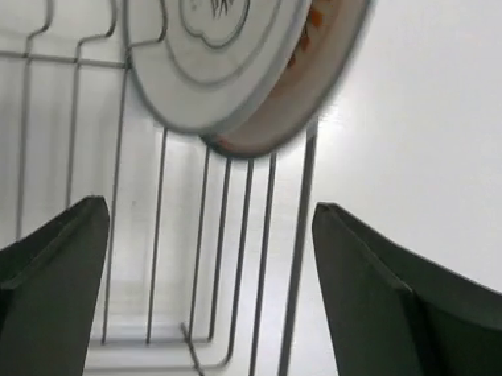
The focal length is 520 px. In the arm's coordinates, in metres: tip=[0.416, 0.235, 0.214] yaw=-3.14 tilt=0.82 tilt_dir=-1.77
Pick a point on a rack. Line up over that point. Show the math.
Rack: at (193, 323)
Going straight down, the gripper lands at: (144, 150)
Gap right in the picture ≈ 0.036 m
Gap up in the picture ≈ -0.134 m
Picture right, in the arm's axes = (cos(yaw), sin(yaw)) = (cos(-3.14), sin(-3.14)) = (-1.000, -0.002)
Picture up, in the arm's axes = (-sin(yaw), cos(yaw)) = (0.002, -1.000)
Move = gap right × picture right + gap up × picture up = 0.036 × (-1.000, -0.002) + (-0.134) × (0.002, -1.000) = (-0.036, 0.134) m
Target = tip + move = (0.416, 0.235) + (-0.036, 0.134) = (0.380, 0.369) m
Distance to move = √((-0.036)² + 0.134²) = 0.139 m
Lined up before the move (within 0.02 m)? 0.139 ≥ 0.02, so no
